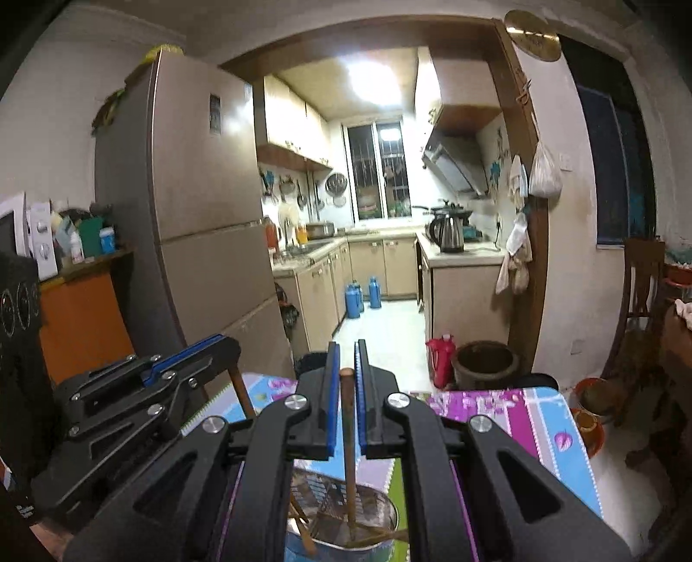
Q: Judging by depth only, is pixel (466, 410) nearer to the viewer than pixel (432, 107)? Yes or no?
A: yes
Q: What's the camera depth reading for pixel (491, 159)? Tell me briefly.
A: Maybe 1.53 metres.
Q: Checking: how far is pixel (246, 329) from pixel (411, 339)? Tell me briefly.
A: approx 1.57 metres
